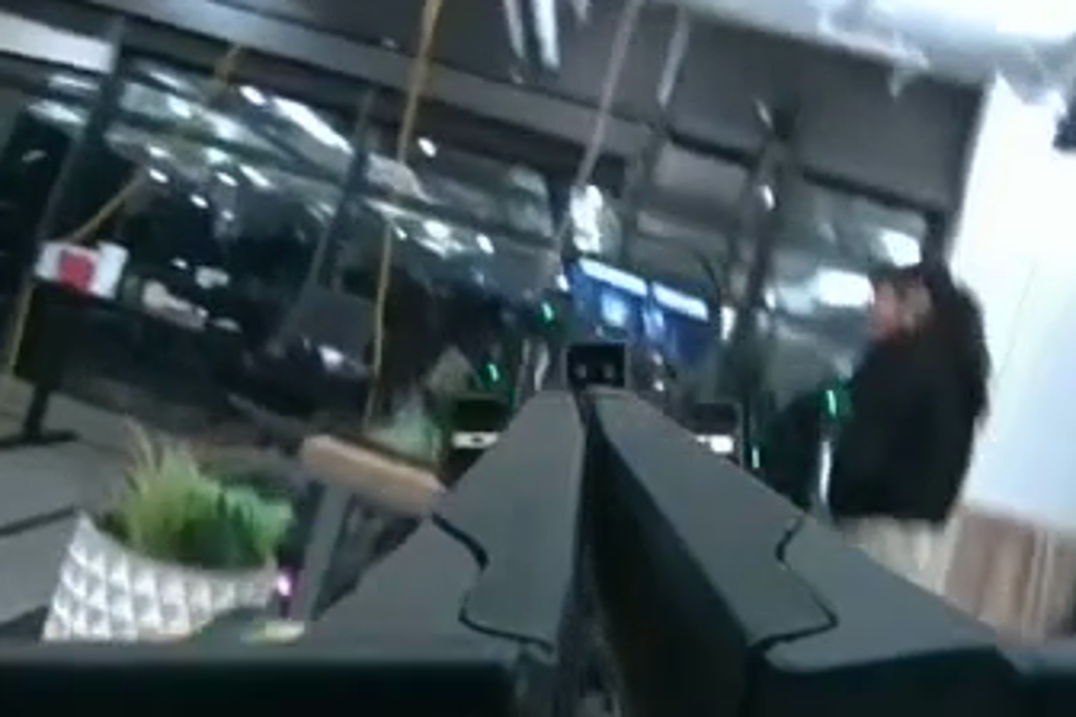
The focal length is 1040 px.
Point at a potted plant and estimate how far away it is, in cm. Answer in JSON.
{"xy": [174, 552], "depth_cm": 64.2}
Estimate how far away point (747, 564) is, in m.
0.067
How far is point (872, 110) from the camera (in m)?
5.559
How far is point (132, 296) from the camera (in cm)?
500.8
